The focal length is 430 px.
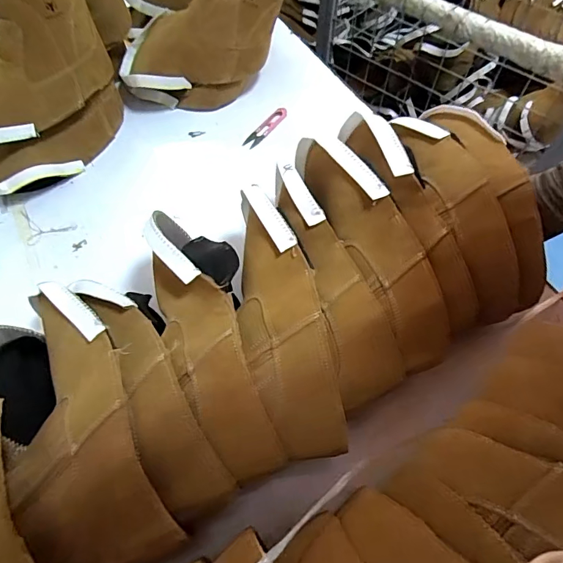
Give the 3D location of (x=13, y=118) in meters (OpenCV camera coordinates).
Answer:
(-0.375, -0.229, 0.568)

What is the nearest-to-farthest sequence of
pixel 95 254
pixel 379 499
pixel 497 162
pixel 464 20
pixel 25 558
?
pixel 25 558, pixel 379 499, pixel 497 162, pixel 95 254, pixel 464 20

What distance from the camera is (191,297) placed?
415mm

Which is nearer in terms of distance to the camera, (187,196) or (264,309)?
(264,309)

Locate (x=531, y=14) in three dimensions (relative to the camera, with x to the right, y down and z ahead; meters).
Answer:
(0.734, -0.787, 1.256)

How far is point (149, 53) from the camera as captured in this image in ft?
2.27

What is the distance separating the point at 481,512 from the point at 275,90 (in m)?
0.68

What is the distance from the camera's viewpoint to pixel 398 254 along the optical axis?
1.382 ft

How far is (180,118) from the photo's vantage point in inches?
27.65

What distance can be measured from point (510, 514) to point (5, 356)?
43.6cm

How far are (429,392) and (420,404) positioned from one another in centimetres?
1.6

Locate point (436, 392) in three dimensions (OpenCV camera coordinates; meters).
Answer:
(0.163, 0.116, 0.465)

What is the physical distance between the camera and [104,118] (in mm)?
670

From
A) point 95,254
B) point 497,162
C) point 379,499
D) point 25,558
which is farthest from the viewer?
point 95,254

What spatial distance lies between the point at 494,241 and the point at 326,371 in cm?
22.4

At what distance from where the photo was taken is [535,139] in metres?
1.18

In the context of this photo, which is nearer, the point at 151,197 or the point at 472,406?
the point at 472,406

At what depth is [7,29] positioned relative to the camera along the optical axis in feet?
1.77

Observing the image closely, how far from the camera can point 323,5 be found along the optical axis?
4.921ft

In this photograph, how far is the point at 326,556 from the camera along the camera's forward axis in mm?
326

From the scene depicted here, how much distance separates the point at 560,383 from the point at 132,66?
2.473 feet

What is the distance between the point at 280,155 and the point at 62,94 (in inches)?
13.16

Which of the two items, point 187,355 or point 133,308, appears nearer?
point 187,355
